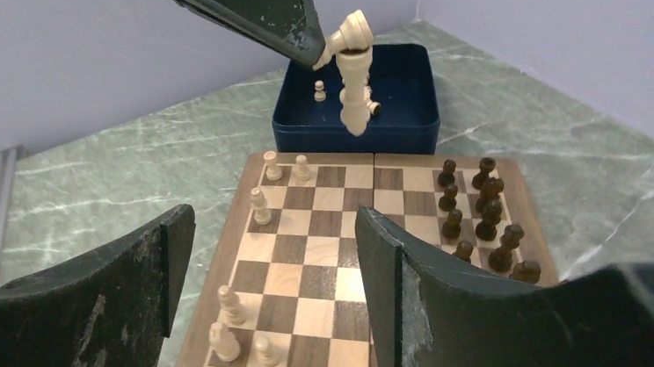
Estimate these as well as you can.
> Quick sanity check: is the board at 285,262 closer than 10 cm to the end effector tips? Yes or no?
No.
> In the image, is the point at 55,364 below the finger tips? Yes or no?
Yes.
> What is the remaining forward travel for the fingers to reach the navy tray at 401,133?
0.206 m.
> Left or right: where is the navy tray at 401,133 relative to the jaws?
Right.
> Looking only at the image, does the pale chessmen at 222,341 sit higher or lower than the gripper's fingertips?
Lower.
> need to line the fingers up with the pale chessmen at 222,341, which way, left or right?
Left.
